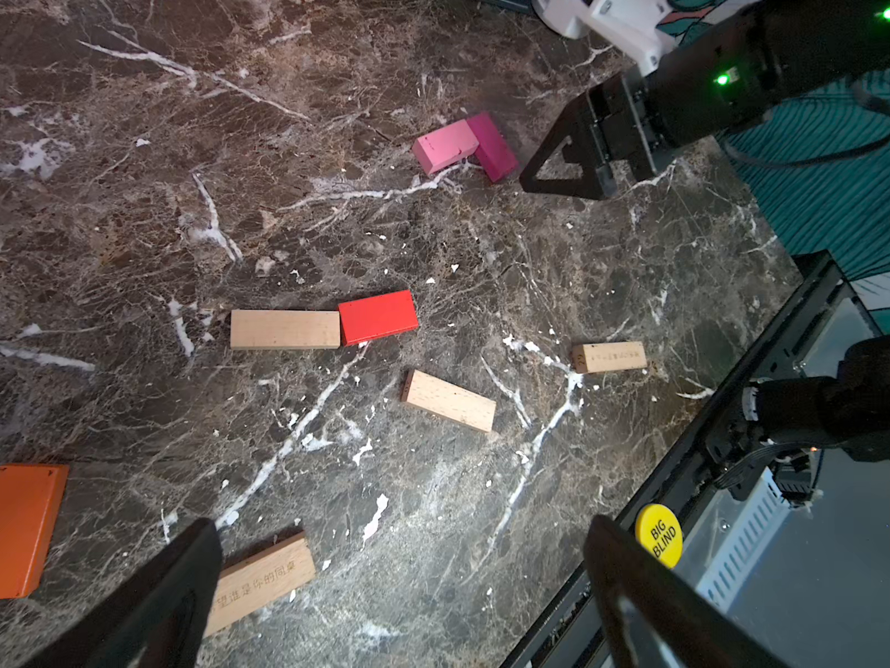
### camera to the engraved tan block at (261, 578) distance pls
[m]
0.230

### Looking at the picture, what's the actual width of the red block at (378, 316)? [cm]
3.1

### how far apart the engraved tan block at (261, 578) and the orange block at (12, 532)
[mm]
132

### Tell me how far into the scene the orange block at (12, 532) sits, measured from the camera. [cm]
19.9

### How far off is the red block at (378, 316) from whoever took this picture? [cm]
29.1

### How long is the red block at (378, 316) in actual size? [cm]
6.1

